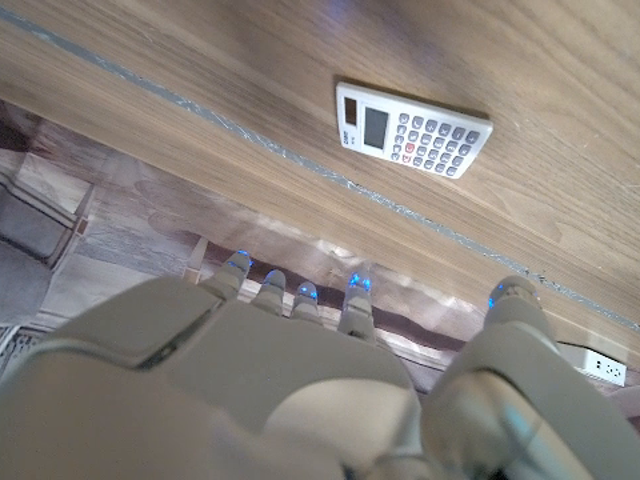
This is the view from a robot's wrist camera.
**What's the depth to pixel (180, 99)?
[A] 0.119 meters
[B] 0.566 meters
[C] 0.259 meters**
[C] 0.259 meters

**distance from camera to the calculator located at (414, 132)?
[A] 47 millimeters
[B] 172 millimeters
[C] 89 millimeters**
[B] 172 millimeters

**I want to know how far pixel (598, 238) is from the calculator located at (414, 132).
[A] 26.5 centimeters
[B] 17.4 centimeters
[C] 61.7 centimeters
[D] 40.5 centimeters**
[B] 17.4 centimeters

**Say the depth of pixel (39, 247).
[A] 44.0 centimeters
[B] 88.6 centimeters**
[A] 44.0 centimeters

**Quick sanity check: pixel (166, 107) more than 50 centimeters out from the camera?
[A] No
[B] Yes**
[A] No

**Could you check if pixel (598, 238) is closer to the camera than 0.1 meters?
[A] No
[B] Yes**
[A] No

